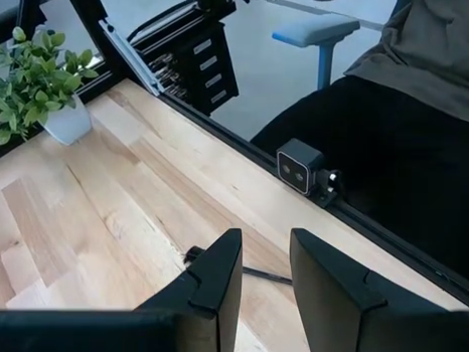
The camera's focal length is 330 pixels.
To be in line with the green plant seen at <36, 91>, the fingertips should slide 27.5 centimetres to the left.
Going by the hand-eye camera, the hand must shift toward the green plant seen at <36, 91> up.
